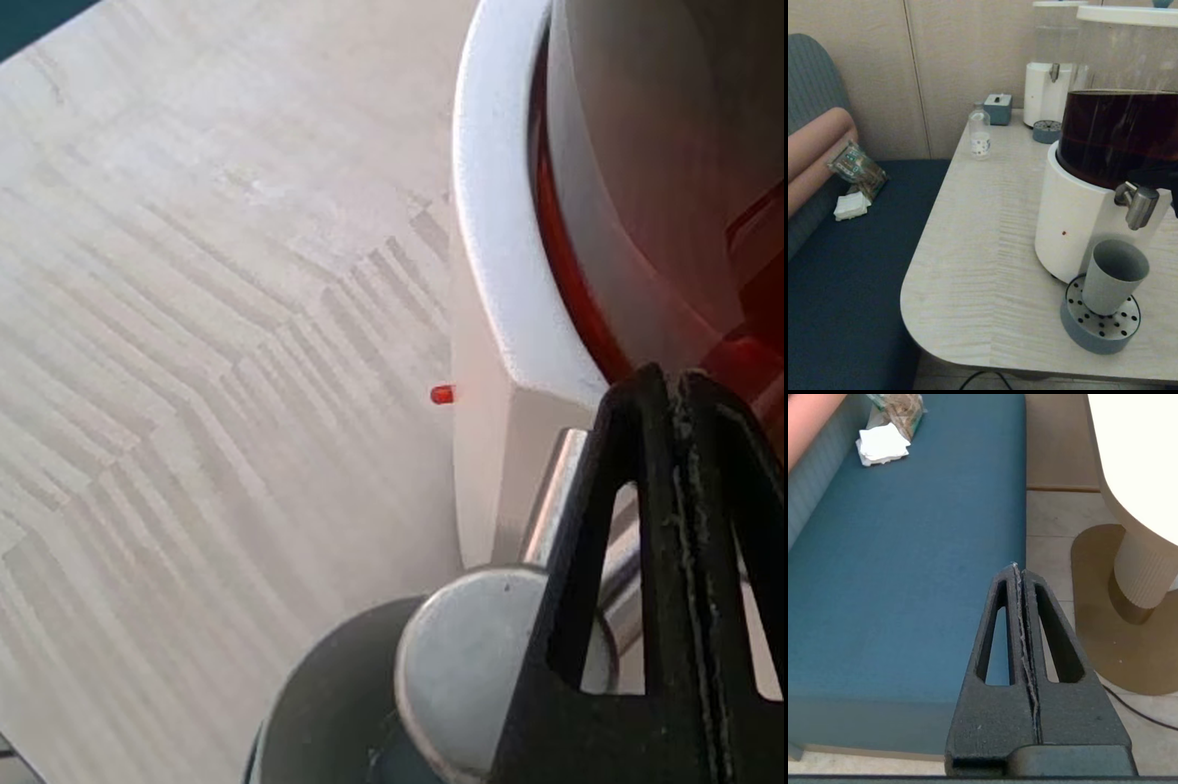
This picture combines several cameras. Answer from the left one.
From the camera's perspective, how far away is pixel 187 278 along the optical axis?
43.7cm

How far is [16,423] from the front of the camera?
1.372 ft

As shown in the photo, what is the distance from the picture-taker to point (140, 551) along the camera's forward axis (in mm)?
391

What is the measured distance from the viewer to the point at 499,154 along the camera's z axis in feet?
0.544

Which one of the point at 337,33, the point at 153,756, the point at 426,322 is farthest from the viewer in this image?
the point at 337,33

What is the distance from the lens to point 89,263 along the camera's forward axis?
445mm

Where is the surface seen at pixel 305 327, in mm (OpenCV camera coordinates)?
(-34, -27, 422)

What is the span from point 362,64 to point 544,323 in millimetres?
356

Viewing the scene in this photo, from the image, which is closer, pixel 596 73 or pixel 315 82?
pixel 596 73

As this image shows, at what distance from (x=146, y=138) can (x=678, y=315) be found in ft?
1.239

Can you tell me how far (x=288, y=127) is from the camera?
18.27 inches

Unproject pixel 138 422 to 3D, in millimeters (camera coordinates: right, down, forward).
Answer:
(-98, 13, 413)

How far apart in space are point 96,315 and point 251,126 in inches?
4.36

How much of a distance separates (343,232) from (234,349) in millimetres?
70

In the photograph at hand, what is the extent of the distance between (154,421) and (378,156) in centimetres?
15.3

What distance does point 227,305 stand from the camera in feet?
1.410

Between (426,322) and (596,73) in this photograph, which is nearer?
(596,73)

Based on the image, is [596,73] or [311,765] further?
[311,765]

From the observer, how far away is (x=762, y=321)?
0.122 m

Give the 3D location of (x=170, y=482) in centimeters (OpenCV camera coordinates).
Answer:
(-8.4, 3.6, 40.1)

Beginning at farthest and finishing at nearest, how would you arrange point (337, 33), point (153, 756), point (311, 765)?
point (337, 33), point (153, 756), point (311, 765)

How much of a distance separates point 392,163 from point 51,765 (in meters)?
0.278

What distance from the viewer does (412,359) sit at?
411 mm
